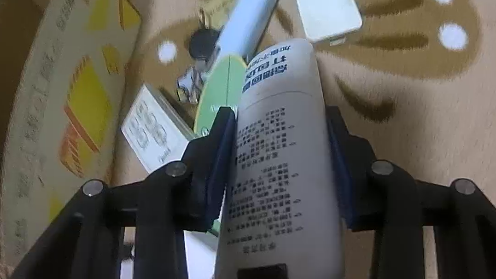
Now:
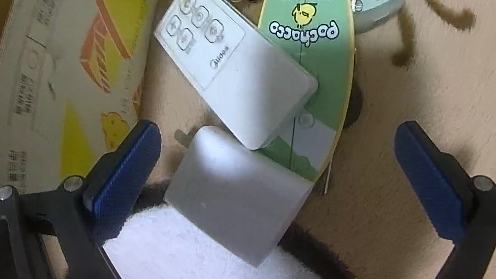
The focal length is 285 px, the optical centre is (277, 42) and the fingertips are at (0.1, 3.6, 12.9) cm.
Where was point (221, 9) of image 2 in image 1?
[164, 118]
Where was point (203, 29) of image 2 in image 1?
[152, 132]
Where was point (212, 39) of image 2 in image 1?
[159, 141]
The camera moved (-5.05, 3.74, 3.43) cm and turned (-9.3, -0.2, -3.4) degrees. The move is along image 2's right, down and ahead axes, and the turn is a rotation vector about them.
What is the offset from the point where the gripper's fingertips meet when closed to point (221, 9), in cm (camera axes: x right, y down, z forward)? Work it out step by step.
In image 1: (164, 118)
Lens distortion: too large to triangulate
Depth by eye ≈ 15.7 cm
Right of the camera = (x − centre x) × depth ÷ focal length = (221 − 277) × 15.7 ÷ 285 = -3.1 cm
Down from the camera = (y − centre y) × depth ÷ focal length = (9 − 42) × 15.7 ÷ 285 = -1.8 cm
Offset = (right, down, depth) − fingertips = (-3.1, -1.8, 15.7) − (0.1, 3.6, 12.9) = (-3.2, -5.4, 2.8) cm
Is that point where the fingertips would close? no
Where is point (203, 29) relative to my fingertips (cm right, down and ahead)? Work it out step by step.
In image 1: (152, 132)
Lens distortion: too large to triangulate
Depth by eye ≈ 15.9 cm
Right of the camera = (x − centre x) × depth ÷ focal length = (203 − 277) × 15.9 ÷ 285 = -4.1 cm
Down from the camera = (y − centre y) × depth ÷ focal length = (29 − 42) × 15.9 ÷ 285 = -0.7 cm
Offset = (right, down, depth) − fingertips = (-4.1, -0.7, 15.9) − (0.1, 3.6, 12.9) = (-4.2, -4.3, 3.0) cm
Is that point where the fingertips would close? no
